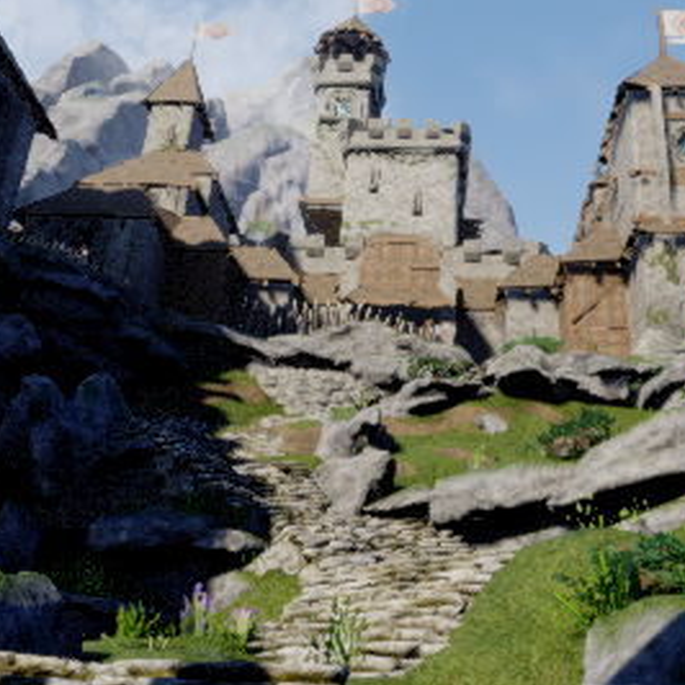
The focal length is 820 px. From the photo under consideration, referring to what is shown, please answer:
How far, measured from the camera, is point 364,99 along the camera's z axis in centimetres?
7976

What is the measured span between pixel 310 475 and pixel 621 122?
103 feet

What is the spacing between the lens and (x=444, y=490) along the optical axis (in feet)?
59.6

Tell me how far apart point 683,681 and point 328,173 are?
73.5m

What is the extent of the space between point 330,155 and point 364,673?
70803 millimetres

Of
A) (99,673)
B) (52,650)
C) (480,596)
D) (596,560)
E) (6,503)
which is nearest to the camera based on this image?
(99,673)

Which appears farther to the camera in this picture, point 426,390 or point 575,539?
point 426,390

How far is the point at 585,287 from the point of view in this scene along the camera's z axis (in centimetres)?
4108

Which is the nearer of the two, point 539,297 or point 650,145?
point 650,145

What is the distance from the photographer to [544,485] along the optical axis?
1631cm

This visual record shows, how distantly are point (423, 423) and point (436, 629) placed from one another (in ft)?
51.5

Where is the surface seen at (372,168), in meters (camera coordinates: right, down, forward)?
(3.04, -15.30, 72.94)

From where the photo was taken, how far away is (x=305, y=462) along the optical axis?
22.9m

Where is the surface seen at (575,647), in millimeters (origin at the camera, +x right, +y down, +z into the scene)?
(2521, 3260, 8544)

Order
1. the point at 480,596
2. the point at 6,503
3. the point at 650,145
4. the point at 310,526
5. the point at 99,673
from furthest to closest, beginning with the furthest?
the point at 650,145 → the point at 6,503 → the point at 310,526 → the point at 480,596 → the point at 99,673

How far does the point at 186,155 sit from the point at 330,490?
39719mm

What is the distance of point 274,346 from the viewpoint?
3548 centimetres

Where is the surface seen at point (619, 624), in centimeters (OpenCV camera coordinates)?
(243, 246, 693)

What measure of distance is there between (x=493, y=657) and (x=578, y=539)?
2765mm

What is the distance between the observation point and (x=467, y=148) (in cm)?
7532

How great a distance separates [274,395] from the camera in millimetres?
34168

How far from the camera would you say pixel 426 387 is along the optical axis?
88.9 feet

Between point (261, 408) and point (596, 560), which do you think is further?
point (261, 408)
